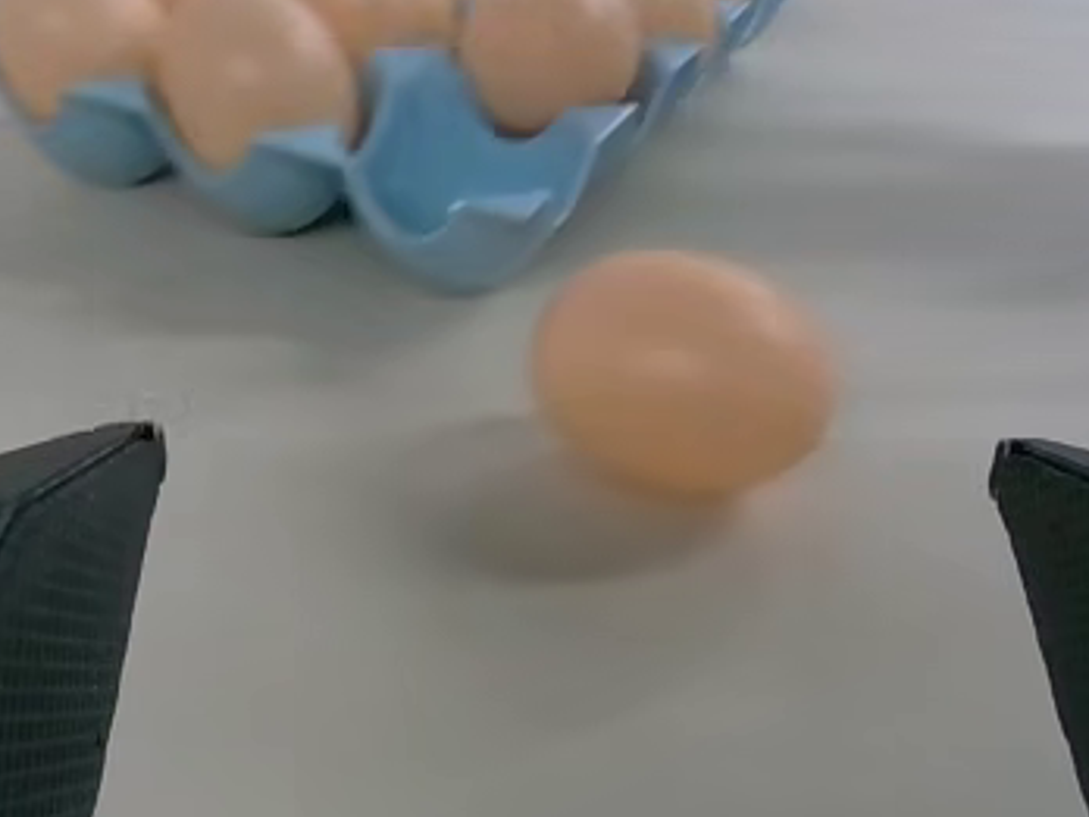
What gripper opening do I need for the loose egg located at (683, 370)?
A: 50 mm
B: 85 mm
A
